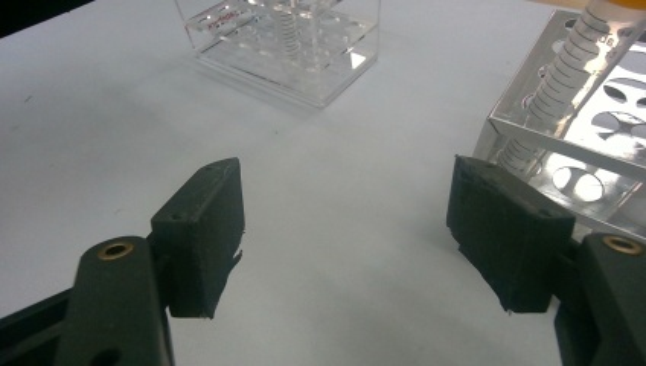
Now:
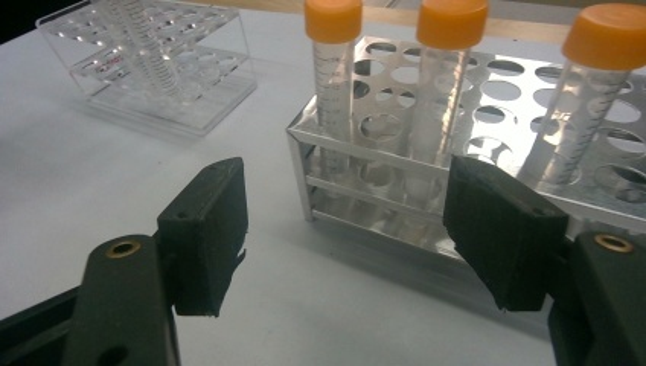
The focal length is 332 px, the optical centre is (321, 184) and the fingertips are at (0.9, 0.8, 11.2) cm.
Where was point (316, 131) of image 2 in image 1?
[523, 123]
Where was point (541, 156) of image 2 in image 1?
out of view
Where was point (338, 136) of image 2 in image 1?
[550, 131]
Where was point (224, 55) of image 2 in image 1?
[348, 21]
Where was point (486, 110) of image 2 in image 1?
out of view
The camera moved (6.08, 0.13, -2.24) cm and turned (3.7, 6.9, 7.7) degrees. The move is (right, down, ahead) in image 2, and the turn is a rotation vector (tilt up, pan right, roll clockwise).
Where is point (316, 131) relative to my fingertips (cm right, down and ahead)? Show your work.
In image 1: (523, 123)
Lens distortion: small
Corrected for the turn = (523, 123) rotated by (-3.7, -6.9, -7.7) degrees = (462, 126)
Shift in x = 462 − 316 = 146 px
Pixels from centre = 462 − 321 = 141 px
Depth = (focal length × move right − pixels from centre × move ahead) / shift = (332 × 6.08 − 141 × (-2.24)) / 146 = (2018.56 − (-315.84)) / 146 = 2334.4 / 146 = 16.0 cm
Right of the camera = (x − centre x) × depth / focal length = (316 − 321) × 16.0 / 332 = -0.2 cm
Down from the camera = (y − centre y) × depth / focal length = (131 − 184) × 16.0 / 332 = -2.6 cm
Offset = (right, down, depth) − fingertips = (-0.2, -2.6, 16.0) − (0.9, 0.8, 11.2) = (-1.1, -3.4, 4.8) cm
Is that point where the fingertips would close? no
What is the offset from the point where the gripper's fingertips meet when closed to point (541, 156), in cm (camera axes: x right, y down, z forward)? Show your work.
In image 1: out of view, so can't triangulate
Estimated depth ≈ 12.0 cm
Right of the camera = (x − centre x) × depth / focal length = (541 − 321) × 12.0 / 332 = 8.0 cm
Down from the camera = (y − centre y) × depth / focal length = (156 − 184) × 12.0 / 332 = -1.0 cm
Offset = (right, down, depth) − fingertips = (8.0, -1.0, 12.0) − (0.9, 0.8, 11.2) = (7.1, -1.8, 0.8) cm
Is that point where the fingertips would close? no
